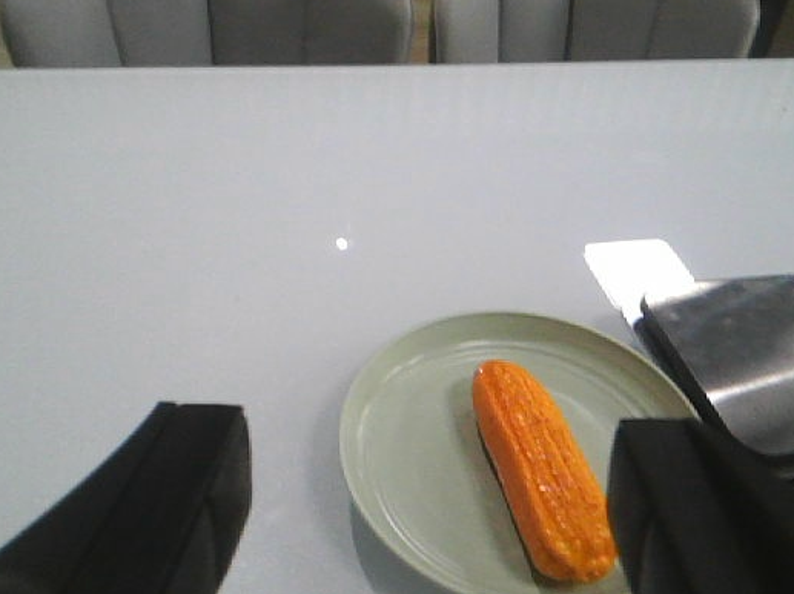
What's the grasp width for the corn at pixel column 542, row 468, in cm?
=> 4.4 cm
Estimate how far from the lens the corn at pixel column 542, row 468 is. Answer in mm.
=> 364 mm
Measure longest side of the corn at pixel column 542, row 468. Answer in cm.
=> 12.6 cm
